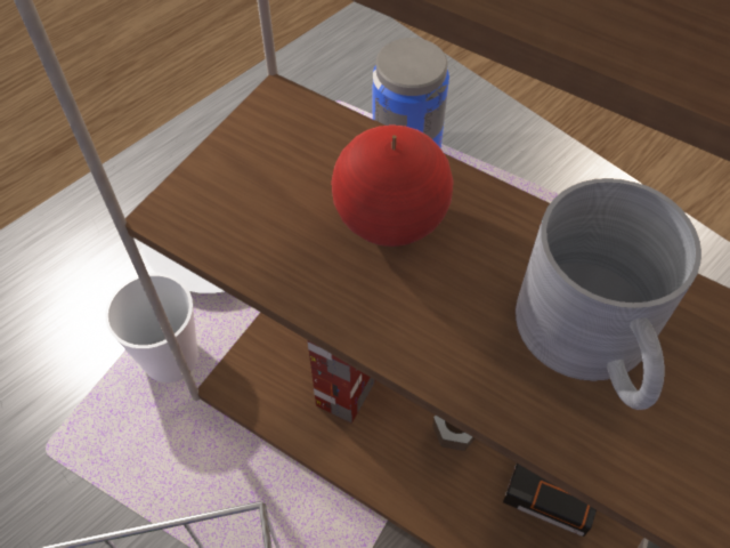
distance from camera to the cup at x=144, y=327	78.9 cm.
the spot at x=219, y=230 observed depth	53.7 cm.
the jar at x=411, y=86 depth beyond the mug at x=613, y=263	29.9 cm.
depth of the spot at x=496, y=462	73.4 cm.
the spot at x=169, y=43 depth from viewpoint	218.5 cm.
